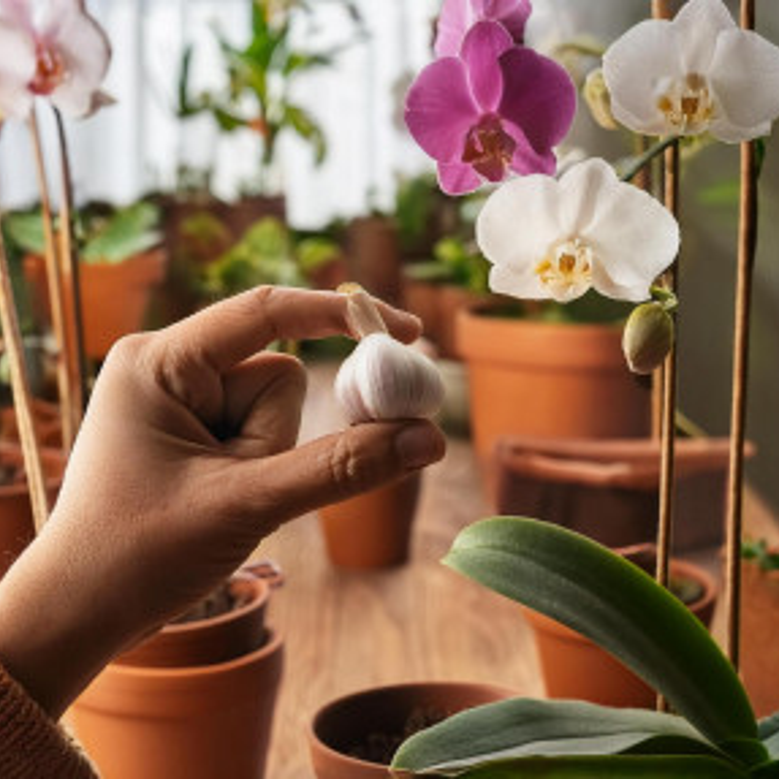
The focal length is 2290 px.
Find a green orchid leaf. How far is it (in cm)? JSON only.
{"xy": [614, 617], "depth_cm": 86.8}
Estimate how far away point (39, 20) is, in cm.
99.9
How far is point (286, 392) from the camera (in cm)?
88.8
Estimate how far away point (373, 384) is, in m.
0.801
